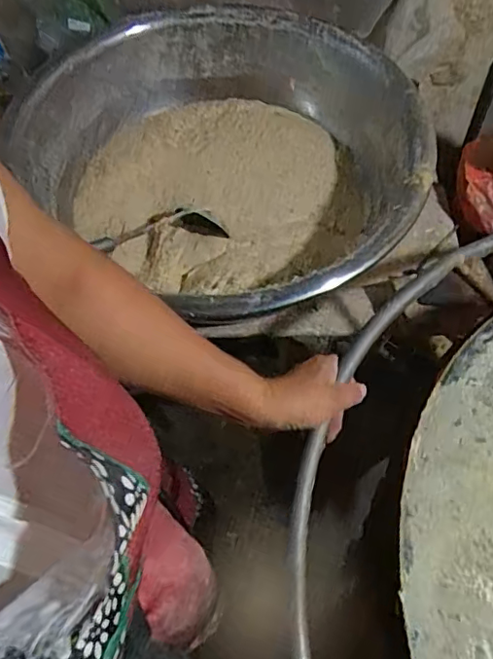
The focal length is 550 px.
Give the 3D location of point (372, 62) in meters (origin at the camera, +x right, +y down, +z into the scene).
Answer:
(0.204, -0.431, 0.854)

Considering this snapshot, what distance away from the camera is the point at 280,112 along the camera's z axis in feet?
3.247

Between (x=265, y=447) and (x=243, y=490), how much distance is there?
11.7cm

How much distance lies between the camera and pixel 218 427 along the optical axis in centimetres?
135.8

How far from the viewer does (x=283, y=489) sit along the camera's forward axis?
1310 millimetres

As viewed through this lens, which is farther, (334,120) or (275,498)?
(275,498)

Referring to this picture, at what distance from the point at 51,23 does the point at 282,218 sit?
557 mm

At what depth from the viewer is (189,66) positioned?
0.965 meters

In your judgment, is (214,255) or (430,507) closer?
(430,507)

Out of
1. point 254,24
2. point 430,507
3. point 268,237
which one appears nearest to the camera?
point 430,507

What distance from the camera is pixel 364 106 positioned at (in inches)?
34.52

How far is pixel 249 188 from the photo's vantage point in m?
0.910

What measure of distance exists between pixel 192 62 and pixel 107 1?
169 millimetres

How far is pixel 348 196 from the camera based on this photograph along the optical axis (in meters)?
0.917

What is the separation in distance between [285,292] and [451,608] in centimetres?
34.3

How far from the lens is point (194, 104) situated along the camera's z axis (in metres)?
0.993

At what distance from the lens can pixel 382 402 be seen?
4.376ft

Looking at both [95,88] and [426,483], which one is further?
[95,88]

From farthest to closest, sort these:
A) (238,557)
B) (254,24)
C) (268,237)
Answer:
(238,557) > (254,24) > (268,237)

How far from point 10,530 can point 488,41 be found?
44.19 inches

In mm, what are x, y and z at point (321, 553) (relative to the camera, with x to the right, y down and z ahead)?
(149, 440, 1104)

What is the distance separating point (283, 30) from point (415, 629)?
2.948ft

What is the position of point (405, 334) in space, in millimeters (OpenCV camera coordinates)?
(401, 11, 1366)
